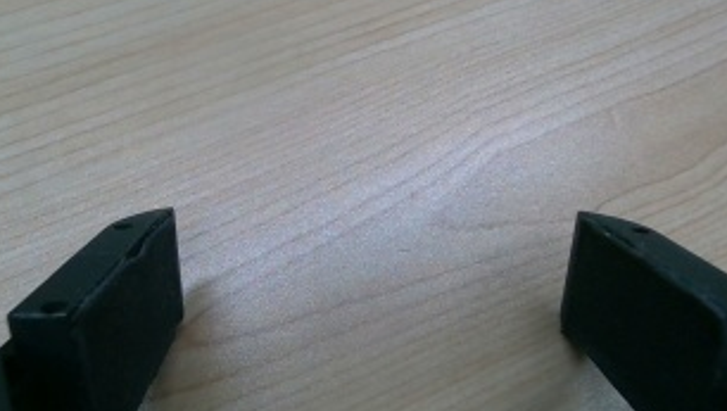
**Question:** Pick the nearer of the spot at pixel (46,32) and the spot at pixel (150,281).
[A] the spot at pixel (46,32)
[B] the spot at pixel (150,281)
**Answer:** [B] the spot at pixel (150,281)

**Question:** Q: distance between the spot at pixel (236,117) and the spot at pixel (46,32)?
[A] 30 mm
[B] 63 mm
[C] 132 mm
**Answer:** [B] 63 mm

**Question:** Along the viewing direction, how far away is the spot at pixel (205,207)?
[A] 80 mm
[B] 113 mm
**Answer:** [B] 113 mm

